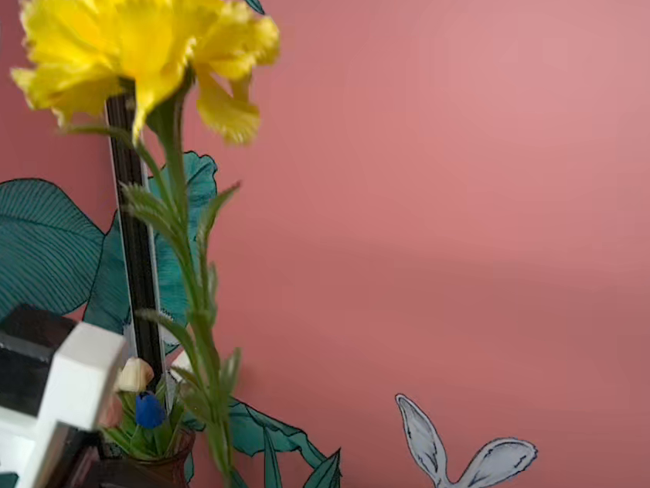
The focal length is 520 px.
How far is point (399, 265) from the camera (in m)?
0.61
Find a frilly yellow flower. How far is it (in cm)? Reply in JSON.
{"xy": [143, 25], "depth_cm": 14.4}
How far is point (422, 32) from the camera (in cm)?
52.6
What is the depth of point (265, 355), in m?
0.77
